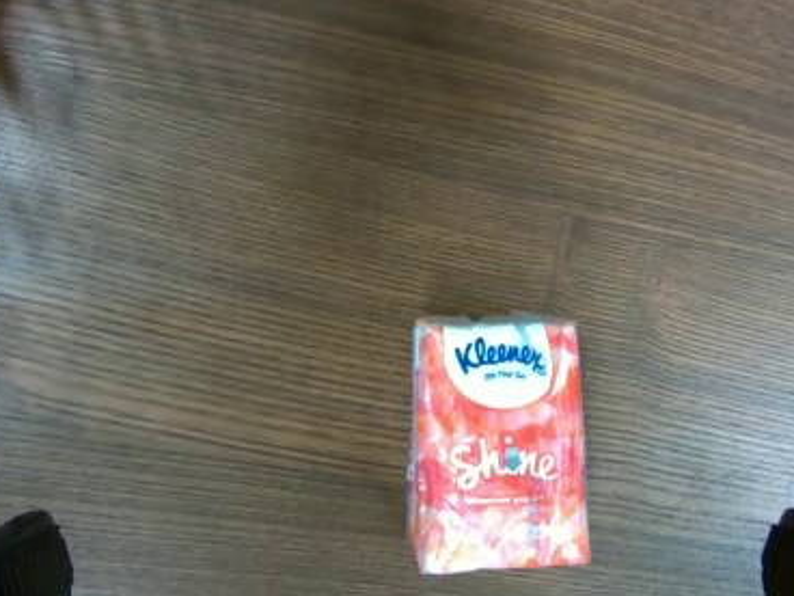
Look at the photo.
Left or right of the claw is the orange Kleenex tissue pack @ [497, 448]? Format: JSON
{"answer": "right"}
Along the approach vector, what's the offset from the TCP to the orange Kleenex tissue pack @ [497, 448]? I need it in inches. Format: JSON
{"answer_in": 3.8}
